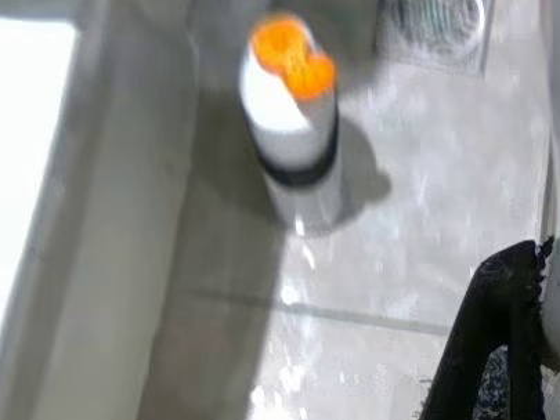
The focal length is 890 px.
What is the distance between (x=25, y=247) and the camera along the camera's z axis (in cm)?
37.0

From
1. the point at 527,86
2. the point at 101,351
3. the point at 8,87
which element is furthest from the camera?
the point at 527,86

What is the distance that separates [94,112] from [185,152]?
0.40 meters

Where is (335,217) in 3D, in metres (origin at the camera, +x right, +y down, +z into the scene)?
(0.048, 0.006, 0.772)

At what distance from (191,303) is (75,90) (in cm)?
41.0

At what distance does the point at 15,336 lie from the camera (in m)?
0.37

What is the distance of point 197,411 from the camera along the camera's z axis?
0.75 metres

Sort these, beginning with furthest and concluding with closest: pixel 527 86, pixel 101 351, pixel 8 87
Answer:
1. pixel 527 86
2. pixel 101 351
3. pixel 8 87

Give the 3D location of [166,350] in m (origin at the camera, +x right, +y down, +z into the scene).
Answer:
(-0.089, 0.116, 0.770)

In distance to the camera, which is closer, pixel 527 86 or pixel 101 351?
pixel 101 351

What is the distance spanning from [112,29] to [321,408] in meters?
0.42

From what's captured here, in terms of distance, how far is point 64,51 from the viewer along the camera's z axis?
1.262ft

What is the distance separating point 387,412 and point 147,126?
291mm

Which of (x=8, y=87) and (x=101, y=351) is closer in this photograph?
(x=8, y=87)

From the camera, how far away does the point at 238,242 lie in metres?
0.79

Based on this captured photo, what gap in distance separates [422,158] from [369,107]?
0.07m

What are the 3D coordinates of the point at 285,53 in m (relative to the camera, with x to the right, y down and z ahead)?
(0.006, -0.088, 0.542)

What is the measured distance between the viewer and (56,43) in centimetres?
38.5

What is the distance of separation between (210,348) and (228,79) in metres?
0.23

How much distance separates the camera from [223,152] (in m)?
0.81

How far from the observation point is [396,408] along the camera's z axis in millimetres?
740

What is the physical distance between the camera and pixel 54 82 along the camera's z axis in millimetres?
382

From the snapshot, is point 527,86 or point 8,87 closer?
point 8,87
